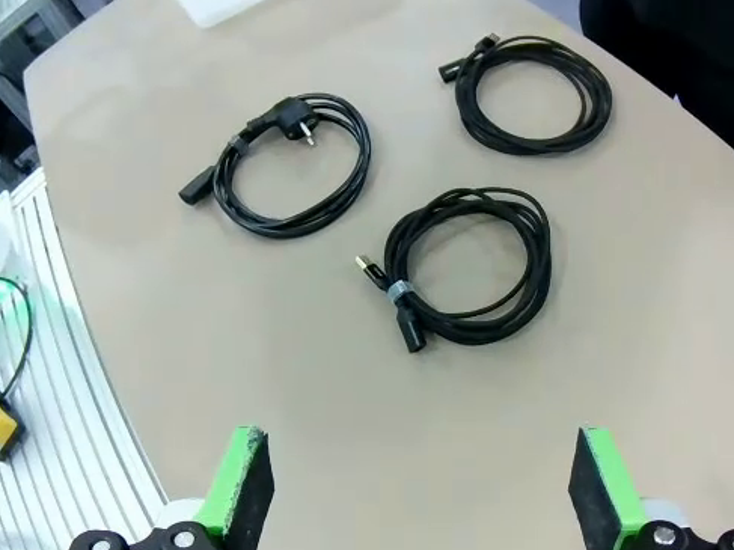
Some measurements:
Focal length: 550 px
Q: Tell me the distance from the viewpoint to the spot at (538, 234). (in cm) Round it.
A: 42 centimeters
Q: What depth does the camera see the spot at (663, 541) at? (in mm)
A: 81 millimeters
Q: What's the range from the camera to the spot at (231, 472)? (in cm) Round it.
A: 11 centimeters
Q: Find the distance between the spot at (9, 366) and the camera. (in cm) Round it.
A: 68 centimeters
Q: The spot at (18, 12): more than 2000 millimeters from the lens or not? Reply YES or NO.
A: NO
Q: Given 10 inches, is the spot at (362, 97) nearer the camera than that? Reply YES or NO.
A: NO
